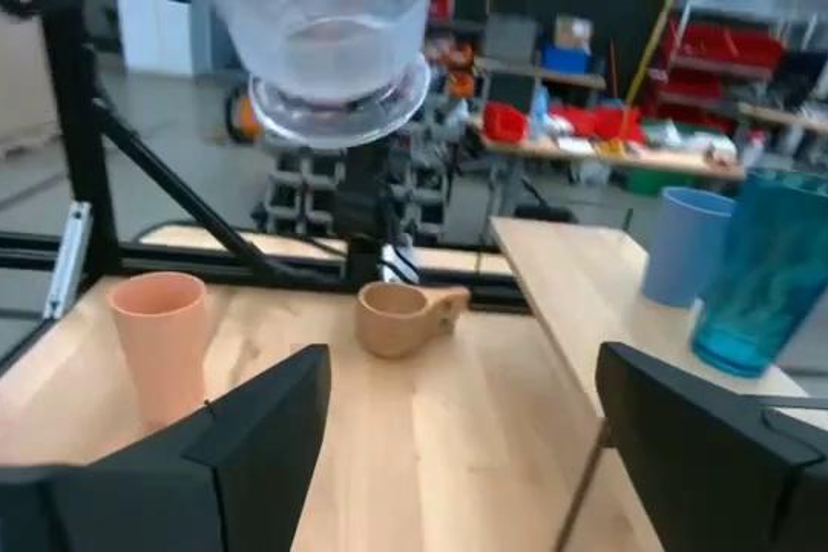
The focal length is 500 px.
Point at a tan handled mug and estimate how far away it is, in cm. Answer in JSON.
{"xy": [407, 313], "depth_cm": 63.3}
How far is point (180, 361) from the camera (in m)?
0.44
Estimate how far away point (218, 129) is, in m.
4.59
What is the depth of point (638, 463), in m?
0.09
